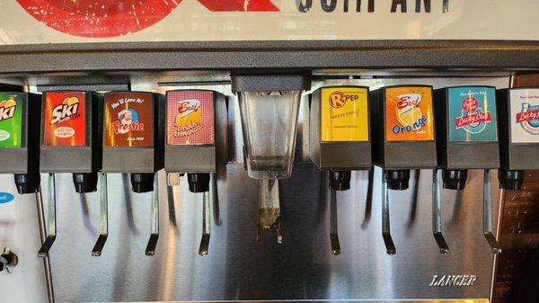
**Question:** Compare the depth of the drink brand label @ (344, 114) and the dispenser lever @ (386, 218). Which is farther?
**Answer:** The dispenser lever is more distant.

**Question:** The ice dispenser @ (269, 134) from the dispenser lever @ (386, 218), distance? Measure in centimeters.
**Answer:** roughly 22.7 cm

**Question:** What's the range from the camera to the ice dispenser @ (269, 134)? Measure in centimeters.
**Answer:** The ice dispenser @ (269, 134) sits about 69.5 cm away.

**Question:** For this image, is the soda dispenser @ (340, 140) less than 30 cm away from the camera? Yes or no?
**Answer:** No.

